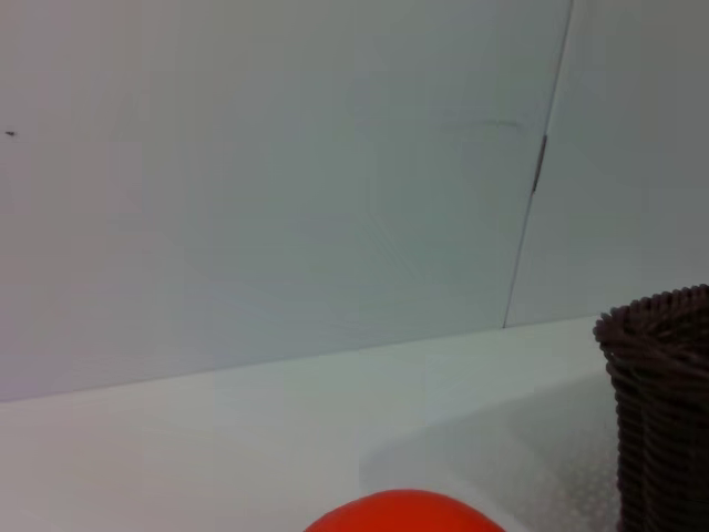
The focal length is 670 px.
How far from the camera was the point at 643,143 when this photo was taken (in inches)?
23.11

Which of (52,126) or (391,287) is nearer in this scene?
(52,126)

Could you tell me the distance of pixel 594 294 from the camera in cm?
64.5

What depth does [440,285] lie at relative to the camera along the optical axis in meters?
0.564

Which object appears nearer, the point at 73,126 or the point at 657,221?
the point at 73,126

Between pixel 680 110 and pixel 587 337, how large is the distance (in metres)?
0.216

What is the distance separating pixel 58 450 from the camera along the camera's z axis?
1.362 feet

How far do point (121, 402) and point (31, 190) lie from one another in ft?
0.512

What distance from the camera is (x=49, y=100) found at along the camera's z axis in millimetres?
390

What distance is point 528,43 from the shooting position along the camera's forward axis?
1.639 ft

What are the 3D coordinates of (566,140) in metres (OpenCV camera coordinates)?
(0.178, -0.105, 0.551)

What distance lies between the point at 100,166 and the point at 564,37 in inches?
13.58

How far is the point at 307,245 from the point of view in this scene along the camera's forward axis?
497mm

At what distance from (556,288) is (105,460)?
410mm

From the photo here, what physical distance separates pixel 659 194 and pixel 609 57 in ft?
0.508

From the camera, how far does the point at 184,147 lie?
0.431 metres

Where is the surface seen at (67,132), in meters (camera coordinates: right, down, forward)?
(-0.164, -0.080, 0.400)

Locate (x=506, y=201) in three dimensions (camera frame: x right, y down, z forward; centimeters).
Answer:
(13.1, -5.6, 55.3)

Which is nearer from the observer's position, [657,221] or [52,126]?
[52,126]

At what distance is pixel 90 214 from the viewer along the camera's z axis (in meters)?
0.426

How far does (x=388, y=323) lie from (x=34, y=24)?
12.97 inches
